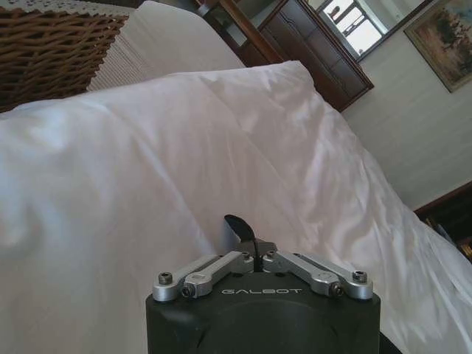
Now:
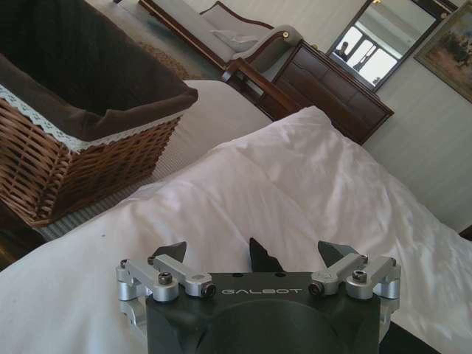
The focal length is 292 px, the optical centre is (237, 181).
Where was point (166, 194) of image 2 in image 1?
[48, 118]
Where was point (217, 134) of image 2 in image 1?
[182, 72]
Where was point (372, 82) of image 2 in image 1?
[357, 51]
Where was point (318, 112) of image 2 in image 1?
[302, 68]
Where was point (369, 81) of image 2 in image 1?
[355, 49]
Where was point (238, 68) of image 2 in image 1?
[219, 3]
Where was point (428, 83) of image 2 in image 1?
[412, 61]
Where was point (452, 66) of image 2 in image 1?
[438, 46]
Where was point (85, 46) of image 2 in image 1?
out of view
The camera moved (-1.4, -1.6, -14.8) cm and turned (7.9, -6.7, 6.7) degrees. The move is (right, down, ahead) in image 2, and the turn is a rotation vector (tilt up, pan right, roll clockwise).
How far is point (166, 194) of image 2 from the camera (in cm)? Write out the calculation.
Same point in image 1: (48, 118)
Lens distortion: small
Corrected for the turn = (48, 118) rotated by (-7.9, 6.7, -6.7) degrees = (92, 180)
Shift in x = 92 - 166 = -74 px
Pixels from centre = 92 - 237 = -145 px
Depth = (focal length × move right - pixels from centre × move ahead) / shift = (292 × (-1.4) - (-145) × (-14.8)) / (-74) = (-408.8 - 2146) / (-74) = -2554.8 / (-74) = 34.5 cm
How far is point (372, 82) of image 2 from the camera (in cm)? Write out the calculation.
Same point in image 1: (357, 51)
Lens distortion: small
Corrected for the turn = (357, 51) rotated by (-7.9, 6.7, -6.7) degrees = (377, 77)
Shift in x = 377 - 372 = 5 px, too small to triangulate
Depth ≈ 313.1 cm
